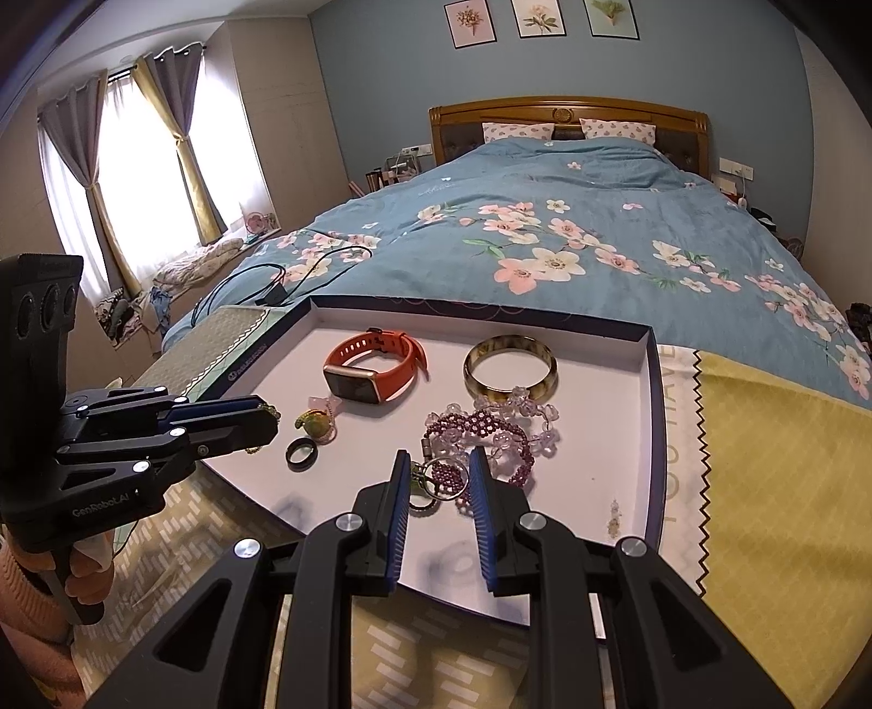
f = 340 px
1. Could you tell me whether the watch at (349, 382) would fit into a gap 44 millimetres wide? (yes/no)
No
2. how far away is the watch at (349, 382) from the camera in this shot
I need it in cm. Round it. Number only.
22
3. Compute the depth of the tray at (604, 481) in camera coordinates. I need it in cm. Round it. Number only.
15
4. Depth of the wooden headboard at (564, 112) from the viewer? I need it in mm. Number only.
1423
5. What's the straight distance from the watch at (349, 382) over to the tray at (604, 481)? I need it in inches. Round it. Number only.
7
